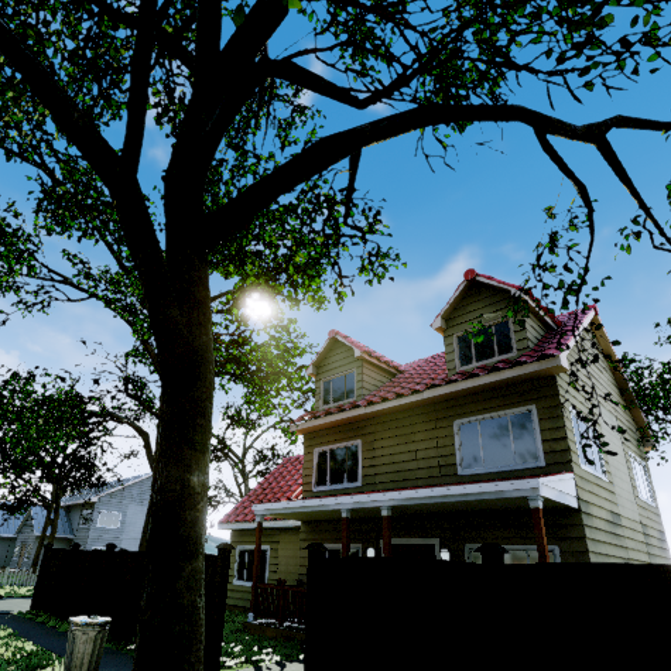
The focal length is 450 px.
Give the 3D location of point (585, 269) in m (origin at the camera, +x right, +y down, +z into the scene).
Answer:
(4.19, -1.05, 8.31)

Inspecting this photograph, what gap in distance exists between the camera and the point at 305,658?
6.27 metres

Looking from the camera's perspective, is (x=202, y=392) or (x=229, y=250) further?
(x=229, y=250)

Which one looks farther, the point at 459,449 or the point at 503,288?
the point at 503,288

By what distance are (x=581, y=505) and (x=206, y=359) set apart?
8.46m

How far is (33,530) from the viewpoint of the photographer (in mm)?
36024

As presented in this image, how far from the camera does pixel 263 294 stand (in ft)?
31.9

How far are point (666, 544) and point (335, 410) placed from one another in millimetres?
10803

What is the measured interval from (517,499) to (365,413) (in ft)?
17.9

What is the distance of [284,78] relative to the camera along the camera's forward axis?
500cm

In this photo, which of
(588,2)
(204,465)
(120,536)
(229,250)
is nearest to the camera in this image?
(204,465)

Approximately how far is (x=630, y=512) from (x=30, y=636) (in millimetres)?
15682

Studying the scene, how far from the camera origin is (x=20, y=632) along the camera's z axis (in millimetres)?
10395

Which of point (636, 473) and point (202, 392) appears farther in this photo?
point (636, 473)

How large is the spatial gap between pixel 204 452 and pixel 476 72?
1203cm

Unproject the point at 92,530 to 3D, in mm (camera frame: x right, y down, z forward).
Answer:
(-20779, 16713, 35182)

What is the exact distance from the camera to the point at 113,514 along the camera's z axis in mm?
36940

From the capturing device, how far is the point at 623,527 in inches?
442

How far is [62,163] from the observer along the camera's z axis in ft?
40.3

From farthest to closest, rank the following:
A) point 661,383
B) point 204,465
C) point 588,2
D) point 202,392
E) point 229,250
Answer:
point 661,383
point 229,250
point 588,2
point 202,392
point 204,465

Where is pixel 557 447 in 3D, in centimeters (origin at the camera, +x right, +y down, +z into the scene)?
(469, 246, 998)

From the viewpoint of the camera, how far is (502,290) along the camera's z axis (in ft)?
40.6

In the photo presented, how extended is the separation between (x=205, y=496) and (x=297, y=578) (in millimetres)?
12078
